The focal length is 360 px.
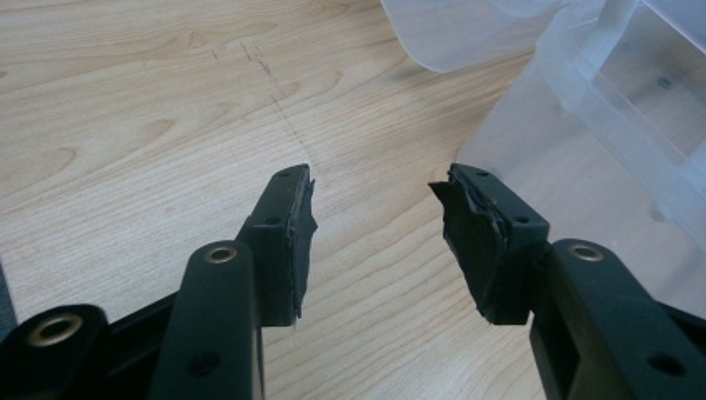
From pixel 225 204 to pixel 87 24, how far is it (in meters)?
0.154

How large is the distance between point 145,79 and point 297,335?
6.94 inches

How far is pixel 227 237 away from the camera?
0.186 metres

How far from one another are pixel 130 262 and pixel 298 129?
0.385 ft

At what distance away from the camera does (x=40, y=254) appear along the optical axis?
0.537ft

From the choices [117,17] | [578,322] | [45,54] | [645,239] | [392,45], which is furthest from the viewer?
[392,45]

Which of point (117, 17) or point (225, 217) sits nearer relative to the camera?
point (225, 217)

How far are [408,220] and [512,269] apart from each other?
0.436 ft

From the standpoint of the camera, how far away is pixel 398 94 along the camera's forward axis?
0.853ft

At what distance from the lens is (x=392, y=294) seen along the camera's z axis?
0.630ft

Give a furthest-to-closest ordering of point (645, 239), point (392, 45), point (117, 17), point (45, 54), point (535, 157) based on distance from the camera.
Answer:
point (392, 45)
point (117, 17)
point (45, 54)
point (535, 157)
point (645, 239)

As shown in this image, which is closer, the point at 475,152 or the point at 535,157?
the point at 535,157

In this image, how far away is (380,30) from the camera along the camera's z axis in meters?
0.287

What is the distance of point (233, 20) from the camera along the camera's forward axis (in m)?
0.256

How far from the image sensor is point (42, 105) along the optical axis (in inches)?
7.70

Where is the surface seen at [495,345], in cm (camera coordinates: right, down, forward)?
(7.6, 7.8, 19.2)

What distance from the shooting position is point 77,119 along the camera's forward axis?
0.197 metres

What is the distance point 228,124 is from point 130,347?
6.77 inches

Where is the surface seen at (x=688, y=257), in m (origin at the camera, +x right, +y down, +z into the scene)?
(0.132, 0.023, 0.141)

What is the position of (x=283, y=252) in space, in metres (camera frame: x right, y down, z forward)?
(-0.015, 0.012, 0.081)

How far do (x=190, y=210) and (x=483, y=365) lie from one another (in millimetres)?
172

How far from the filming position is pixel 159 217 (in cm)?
18.3
